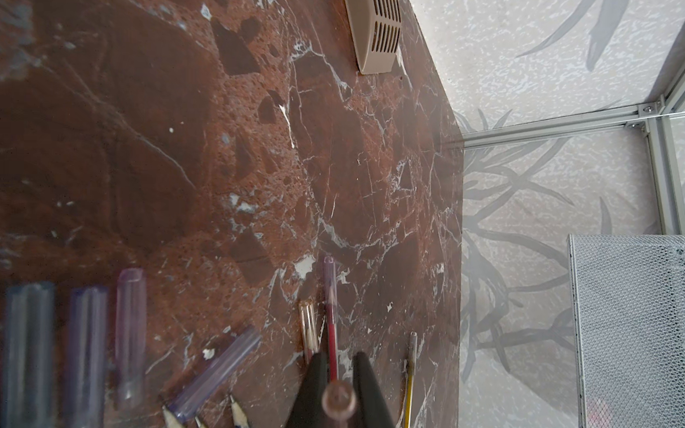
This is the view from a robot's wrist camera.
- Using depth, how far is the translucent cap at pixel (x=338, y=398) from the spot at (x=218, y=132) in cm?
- 12.7 cm
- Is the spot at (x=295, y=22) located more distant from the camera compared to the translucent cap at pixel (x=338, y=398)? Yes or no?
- Yes
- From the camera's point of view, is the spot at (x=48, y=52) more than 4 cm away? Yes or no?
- Yes
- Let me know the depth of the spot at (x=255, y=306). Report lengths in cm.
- 16.0 cm
